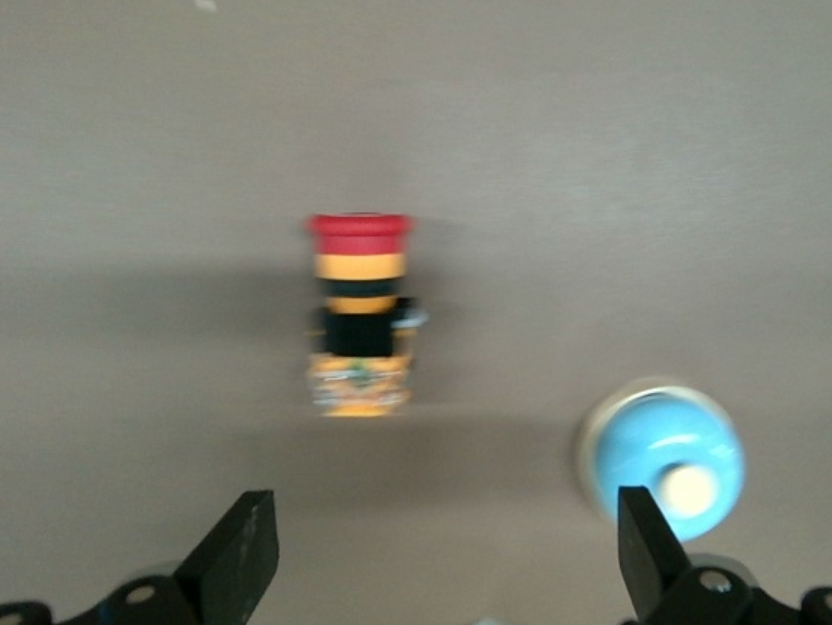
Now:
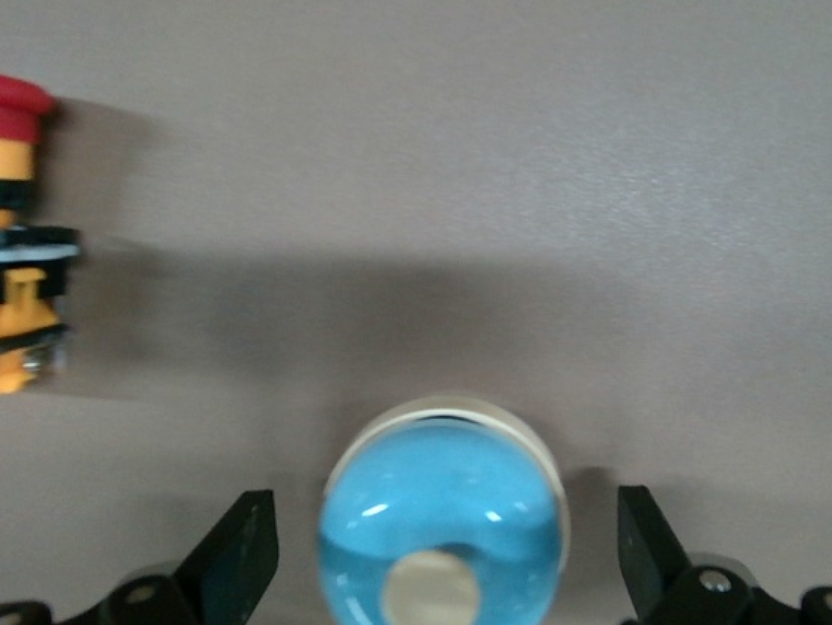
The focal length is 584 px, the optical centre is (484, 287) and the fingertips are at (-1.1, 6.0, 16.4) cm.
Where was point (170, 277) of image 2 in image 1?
[474, 323]
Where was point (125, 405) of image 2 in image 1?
[454, 406]
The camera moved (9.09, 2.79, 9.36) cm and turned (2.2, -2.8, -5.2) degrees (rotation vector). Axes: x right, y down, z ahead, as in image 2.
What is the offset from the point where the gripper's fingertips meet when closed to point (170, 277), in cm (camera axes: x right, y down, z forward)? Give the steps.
Same point in image 1: (474, 323)
Lens distortion: small
With the camera's turn undone = (474, 323) rotated by (-2.2, 2.8, 5.2) degrees = (498, 346)
Disparity in x = 498 - 170 = 328 px
Pixels from centre = 498 - 484 = 14 px
Depth = (focal length × move right - pixels from centre × move ahead) / disparity = (584 × 9.09 - 14 × 9.36) / 328 = (5308.56 - 131.04) / 328 = 5177.52 / 328 = 15.8 cm
Right of the camera = (x - centre x) × depth / focal length = (170 - 484) × 15.8 / 584 = -8.5 cm
Down from the camera = (y - centre y) × depth / focal length = (277 - 287) × 15.8 / 584 = -0.3 cm
From the fingertips = (right, down, depth) - fingertips = (-8.5, -0.3, 15.8) - (-1.1, 6.0, 16.4) = (-7.4, -6.3, -0.6) cm
If I closed now, would that point be between the fingertips? no
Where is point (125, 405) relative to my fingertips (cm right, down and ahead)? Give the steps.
Same point in image 1: (454, 406)
Lens distortion: small
With the camera's turn undone = (454, 406) rotated by (-2.2, 2.8, 5.2) degrees = (471, 427)
Disparity in x = 471 - 125 = 346 px
Pixels from centre = 471 - 484 = -13 px
Depth = (focal length × move right - pixels from centre × move ahead) / disparity = (584 × 9.09 - (-13) × 9.36) / 346 = (5308.56 - (-121.68)) / 346 = 5430.24 / 346 = 15.7 cm
Right of the camera ≈ -9.8 cm
Down from the camera ≈ 3.2 cm
From the fingertips = (right, down, depth) - fingertips = (-9.8, 3.2, 15.7) - (-1.1, 6.0, 16.4) = (-8.7, -2.8, -0.7) cm
If I closed now, would that point be between the fingertips? no
